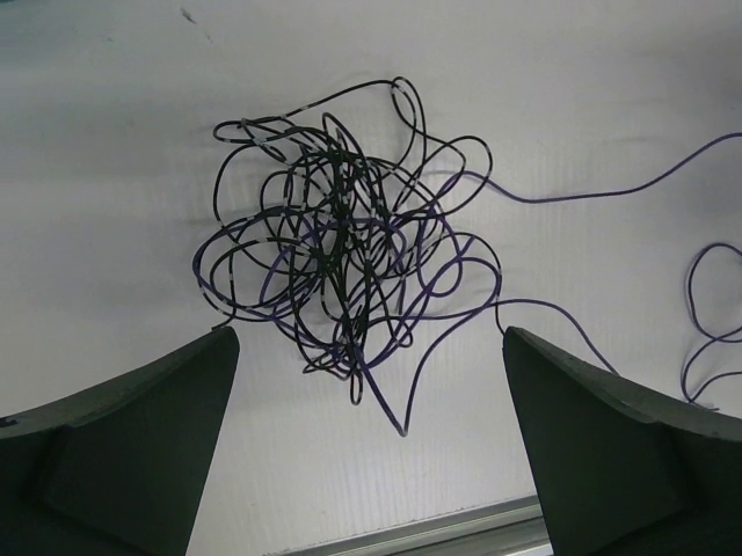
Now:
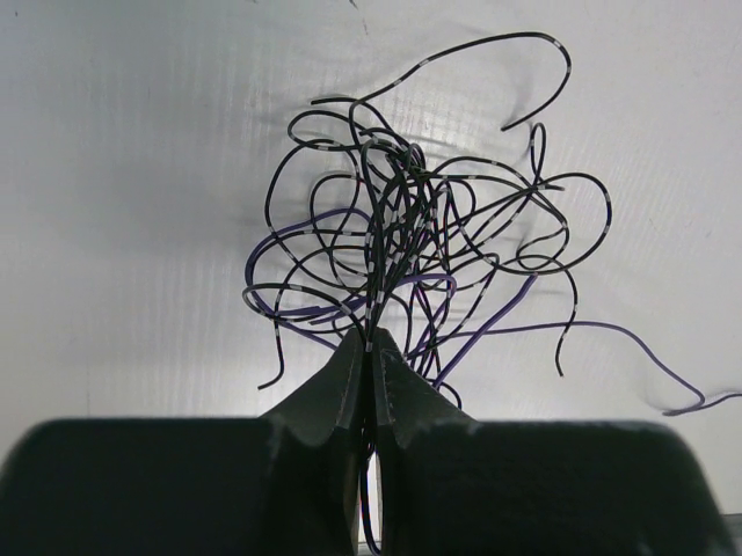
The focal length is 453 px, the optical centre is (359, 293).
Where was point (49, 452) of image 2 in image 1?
on the gripper
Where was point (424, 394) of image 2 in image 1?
on the gripper
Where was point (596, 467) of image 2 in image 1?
on the gripper
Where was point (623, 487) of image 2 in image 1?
on the gripper
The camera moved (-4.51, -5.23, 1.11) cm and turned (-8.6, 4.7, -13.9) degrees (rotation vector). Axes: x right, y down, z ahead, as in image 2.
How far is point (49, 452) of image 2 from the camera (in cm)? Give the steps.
Match in image 1: it moves with the camera, so can't triangulate
Estimated depth ~ 3.2 cm
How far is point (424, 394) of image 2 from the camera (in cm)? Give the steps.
Match in image 1: it moves with the camera, so can't triangulate
Estimated depth ~ 9.0 cm
